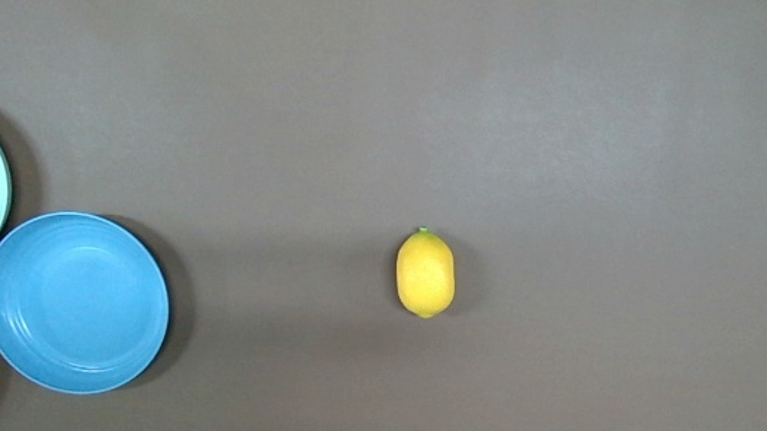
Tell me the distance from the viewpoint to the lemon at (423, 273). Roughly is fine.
54 centimetres
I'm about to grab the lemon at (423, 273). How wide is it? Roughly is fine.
6 centimetres
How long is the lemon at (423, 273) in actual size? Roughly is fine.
9 centimetres
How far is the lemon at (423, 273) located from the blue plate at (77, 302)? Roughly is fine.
39 centimetres
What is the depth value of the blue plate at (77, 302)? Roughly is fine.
60 centimetres
